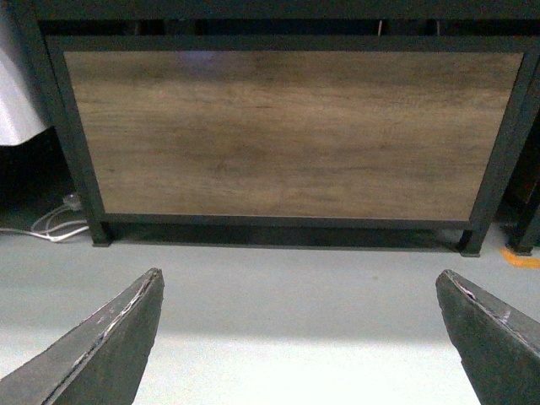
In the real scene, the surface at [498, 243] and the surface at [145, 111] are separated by 100.0 centimeters, point to point.
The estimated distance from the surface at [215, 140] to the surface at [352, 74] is 33.3 centimeters.
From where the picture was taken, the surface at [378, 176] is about 81.4 centimeters away.
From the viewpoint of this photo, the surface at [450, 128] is 74.9 centimeters away.
